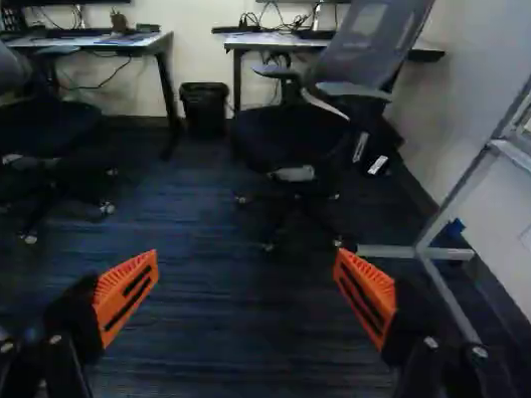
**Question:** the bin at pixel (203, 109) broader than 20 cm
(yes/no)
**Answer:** Yes.

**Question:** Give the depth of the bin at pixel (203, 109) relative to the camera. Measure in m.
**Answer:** 1.952 m.

